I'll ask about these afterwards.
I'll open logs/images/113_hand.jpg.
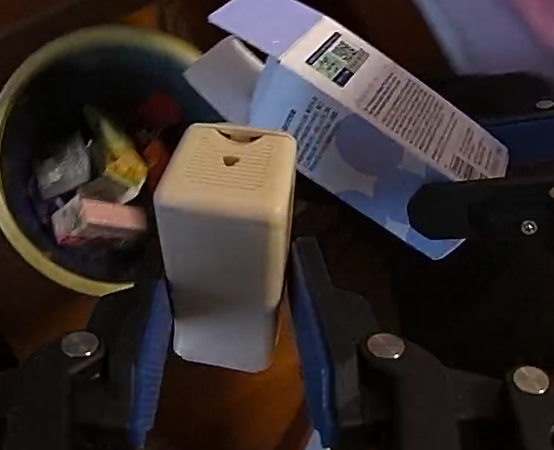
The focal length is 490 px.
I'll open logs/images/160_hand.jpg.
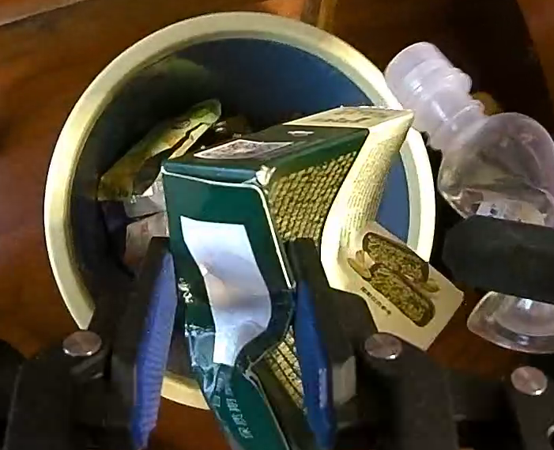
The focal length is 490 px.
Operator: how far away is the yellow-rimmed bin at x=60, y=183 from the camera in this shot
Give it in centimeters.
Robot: 24.4 centimeters
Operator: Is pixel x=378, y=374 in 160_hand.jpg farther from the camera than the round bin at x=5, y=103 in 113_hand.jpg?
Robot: no
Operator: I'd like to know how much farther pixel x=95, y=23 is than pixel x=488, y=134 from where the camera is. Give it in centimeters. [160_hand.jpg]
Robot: 18.0 centimeters
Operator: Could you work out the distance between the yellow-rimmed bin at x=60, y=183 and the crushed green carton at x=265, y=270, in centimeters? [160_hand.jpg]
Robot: 17.9 centimeters
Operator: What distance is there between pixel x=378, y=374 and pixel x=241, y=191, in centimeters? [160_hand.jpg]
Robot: 4.6 centimeters
